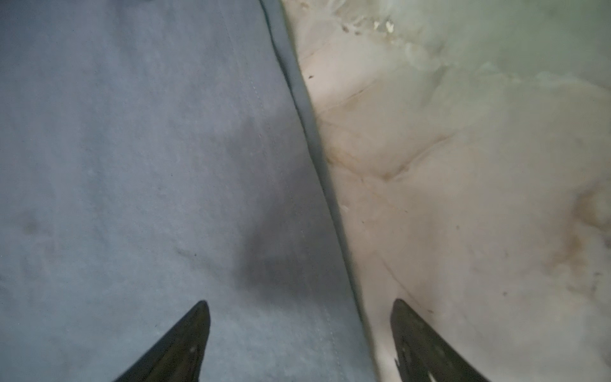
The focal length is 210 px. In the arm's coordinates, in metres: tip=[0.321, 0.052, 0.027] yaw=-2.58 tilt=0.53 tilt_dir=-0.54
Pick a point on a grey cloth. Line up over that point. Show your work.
Grey cloth: at (164, 206)
Where the gripper would land: (304, 297)
Offset right in the image ~ -0.079 m
Offset up in the image ~ 0.041 m
Image right, in the arm's axes = (cos(yaw), sin(yaw)) = (cos(-2.58), sin(-2.58)) = (-0.846, -0.533)
Image up, in the arm's axes = (-sin(yaw), cos(yaw)) = (0.533, -0.846)
Move = offset right * image right + offset up * image up = -0.079 * (-0.846, -0.533) + 0.041 * (0.533, -0.846) = (0.089, 0.007) m
New position = tip + move = (0.321, 0.052) + (0.089, 0.007) = (0.410, 0.059) m
Length of the move = sqrt(0.089**2 + 0.007**2) = 0.089 m
Lined up before moving (within 0.02 m)? 0.089 >= 0.02, so no
